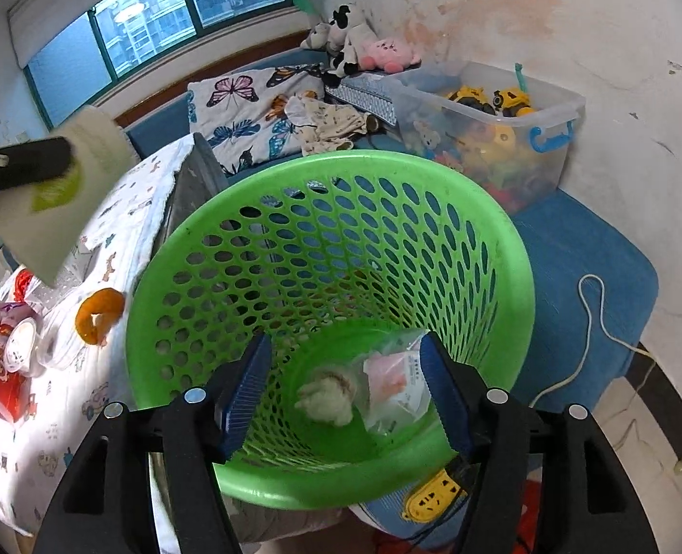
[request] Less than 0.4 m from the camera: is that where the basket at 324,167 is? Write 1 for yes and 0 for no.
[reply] 1
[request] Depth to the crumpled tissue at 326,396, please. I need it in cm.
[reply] 33.3 cm.
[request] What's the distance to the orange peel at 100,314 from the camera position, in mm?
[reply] 182 mm.
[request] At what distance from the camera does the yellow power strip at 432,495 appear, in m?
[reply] 0.290 m.
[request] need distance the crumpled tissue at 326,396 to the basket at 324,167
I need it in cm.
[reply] 25.4 cm.
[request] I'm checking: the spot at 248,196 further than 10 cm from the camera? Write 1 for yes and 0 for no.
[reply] 1
